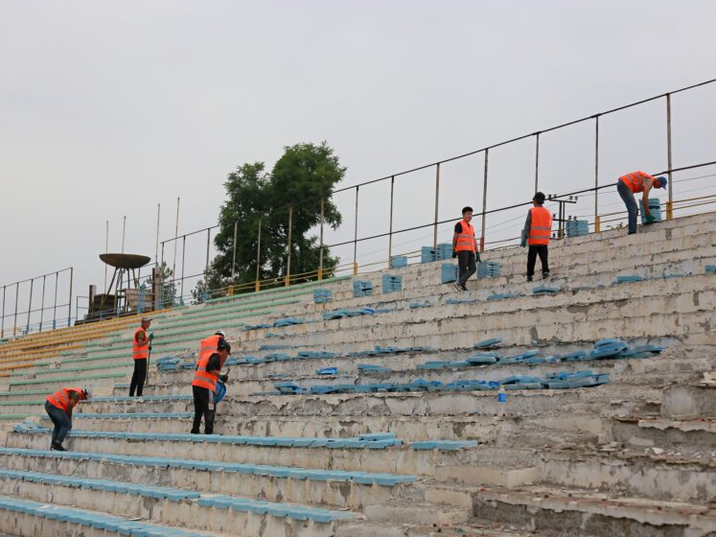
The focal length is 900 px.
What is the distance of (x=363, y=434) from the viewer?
8.02 meters

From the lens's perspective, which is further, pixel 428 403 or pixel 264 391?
pixel 264 391

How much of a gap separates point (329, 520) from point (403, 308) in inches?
268

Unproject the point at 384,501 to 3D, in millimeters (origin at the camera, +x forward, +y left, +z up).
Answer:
(6564, -196, -1700)

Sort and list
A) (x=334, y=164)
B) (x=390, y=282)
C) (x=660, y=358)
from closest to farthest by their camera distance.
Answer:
1. (x=660, y=358)
2. (x=390, y=282)
3. (x=334, y=164)

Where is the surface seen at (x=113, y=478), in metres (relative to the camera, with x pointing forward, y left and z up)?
(10.19, 2.79, -2.39)

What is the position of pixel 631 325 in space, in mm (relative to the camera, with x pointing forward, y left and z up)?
(8701, -2632, -550)

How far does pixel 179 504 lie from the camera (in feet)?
27.0

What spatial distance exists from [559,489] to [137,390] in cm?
916

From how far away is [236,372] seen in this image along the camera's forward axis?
12863 millimetres

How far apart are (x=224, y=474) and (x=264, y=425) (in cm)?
111

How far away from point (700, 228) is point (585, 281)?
2213mm

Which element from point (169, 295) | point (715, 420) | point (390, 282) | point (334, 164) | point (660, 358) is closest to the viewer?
point (715, 420)

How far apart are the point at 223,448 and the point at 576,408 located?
404 cm

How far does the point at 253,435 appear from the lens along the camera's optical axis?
31.6ft

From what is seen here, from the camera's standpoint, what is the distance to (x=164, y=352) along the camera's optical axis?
18.2 meters

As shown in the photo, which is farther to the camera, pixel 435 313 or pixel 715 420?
pixel 435 313

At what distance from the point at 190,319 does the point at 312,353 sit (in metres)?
9.96

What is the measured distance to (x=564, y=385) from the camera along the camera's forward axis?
7544 millimetres

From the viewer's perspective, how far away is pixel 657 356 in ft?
24.6

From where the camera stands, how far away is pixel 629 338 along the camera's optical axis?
8.42 m

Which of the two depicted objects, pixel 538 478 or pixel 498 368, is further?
pixel 498 368

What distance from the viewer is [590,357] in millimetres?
7957
